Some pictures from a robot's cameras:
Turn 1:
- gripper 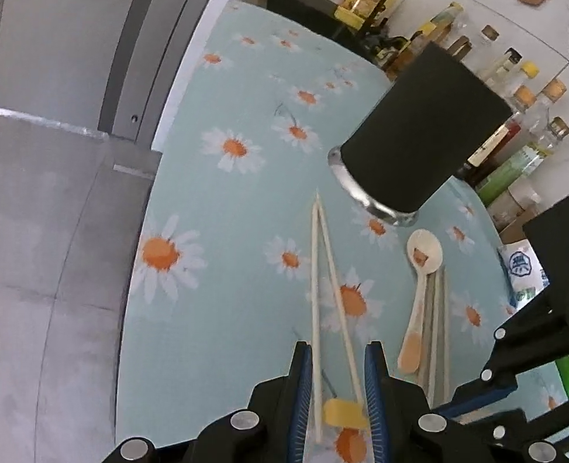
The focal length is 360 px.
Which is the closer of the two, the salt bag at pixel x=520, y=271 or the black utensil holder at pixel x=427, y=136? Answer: black utensil holder
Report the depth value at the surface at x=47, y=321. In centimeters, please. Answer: 89.1
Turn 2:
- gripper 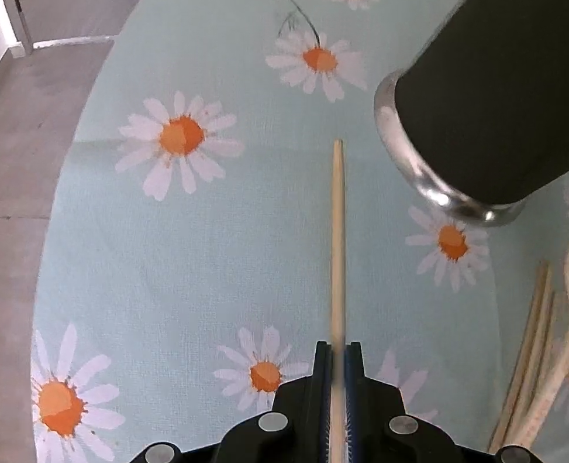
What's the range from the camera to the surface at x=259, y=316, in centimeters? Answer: 14.5
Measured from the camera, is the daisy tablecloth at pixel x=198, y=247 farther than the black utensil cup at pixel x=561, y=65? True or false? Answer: true
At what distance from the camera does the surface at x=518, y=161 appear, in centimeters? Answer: 14.0
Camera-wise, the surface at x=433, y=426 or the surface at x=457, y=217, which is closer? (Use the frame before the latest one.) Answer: surface at x=433, y=426
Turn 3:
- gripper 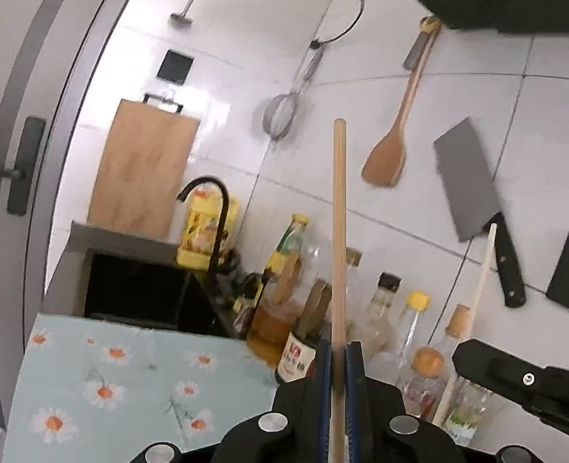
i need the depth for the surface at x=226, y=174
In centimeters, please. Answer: 110.8
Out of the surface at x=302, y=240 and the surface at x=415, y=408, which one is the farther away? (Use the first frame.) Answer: surface at x=302, y=240
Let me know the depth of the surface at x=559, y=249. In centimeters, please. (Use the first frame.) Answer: 10.8
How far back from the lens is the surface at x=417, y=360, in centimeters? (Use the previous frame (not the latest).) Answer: 15.0
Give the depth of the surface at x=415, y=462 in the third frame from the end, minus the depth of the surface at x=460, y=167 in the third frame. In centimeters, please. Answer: -42.0
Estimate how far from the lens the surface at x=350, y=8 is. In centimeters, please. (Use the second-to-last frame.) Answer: 23.1
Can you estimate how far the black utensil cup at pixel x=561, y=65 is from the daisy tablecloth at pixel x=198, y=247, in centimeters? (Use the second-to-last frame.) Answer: 16.1
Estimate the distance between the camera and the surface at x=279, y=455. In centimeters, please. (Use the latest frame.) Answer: 6.9
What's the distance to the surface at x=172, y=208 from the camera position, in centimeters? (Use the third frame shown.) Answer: 104.6
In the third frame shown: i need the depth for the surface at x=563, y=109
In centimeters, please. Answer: 35.5
